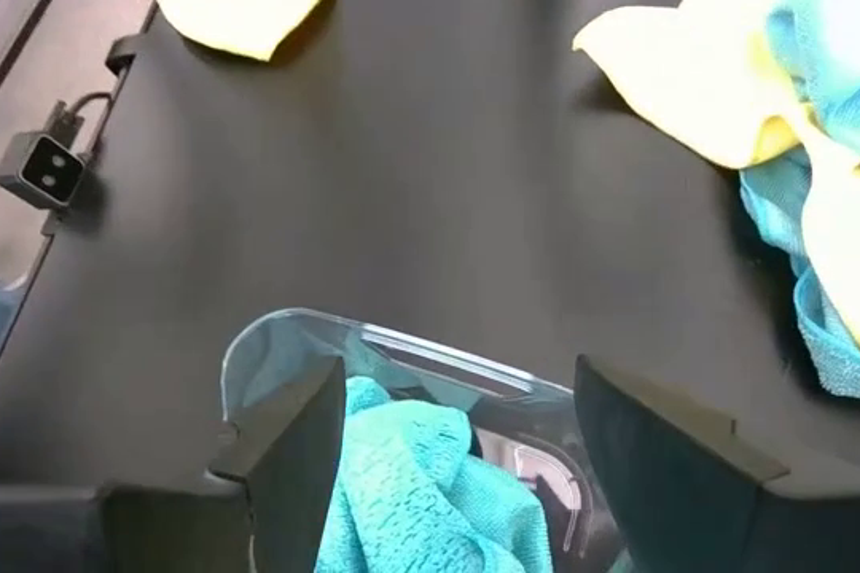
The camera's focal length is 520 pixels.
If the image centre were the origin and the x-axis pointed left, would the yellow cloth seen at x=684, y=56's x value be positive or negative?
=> negative
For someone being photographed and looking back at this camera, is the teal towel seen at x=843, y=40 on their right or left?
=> left
